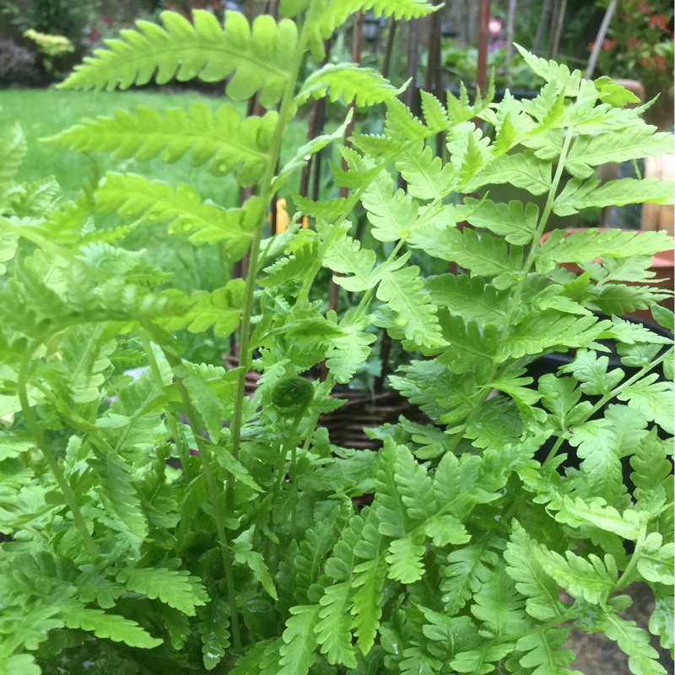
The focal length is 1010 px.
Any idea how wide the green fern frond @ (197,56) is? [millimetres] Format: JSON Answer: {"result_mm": 33}
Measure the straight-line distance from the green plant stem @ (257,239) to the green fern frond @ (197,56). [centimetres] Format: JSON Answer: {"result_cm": 9.8}
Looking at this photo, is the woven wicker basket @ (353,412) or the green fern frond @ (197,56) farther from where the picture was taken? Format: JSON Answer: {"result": "woven wicker basket"}
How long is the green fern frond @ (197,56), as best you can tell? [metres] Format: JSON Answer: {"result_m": 0.108}
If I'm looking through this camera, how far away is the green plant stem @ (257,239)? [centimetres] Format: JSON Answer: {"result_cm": 53.5}
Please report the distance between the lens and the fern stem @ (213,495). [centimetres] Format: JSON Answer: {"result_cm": 58.7}
